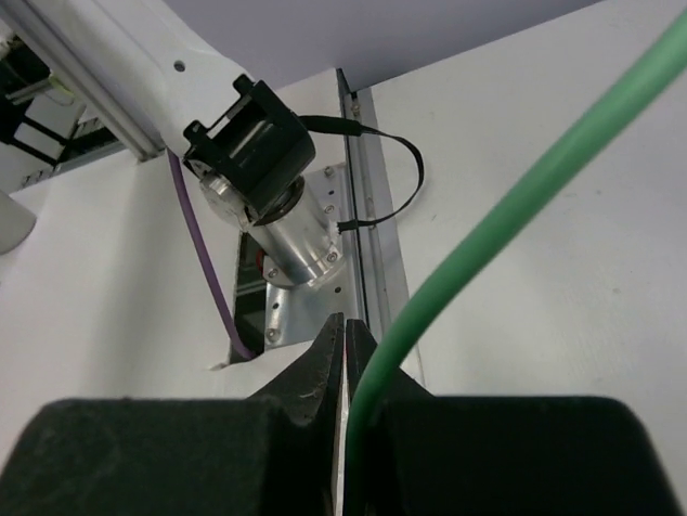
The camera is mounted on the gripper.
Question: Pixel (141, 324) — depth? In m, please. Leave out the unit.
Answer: 0.44

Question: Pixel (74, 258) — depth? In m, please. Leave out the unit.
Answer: 0.55

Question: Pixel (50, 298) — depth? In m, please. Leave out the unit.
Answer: 0.52

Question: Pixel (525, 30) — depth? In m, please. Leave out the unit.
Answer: 0.49

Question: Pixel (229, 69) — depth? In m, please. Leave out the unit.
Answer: 0.27

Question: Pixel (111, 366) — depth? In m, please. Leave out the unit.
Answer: 0.42

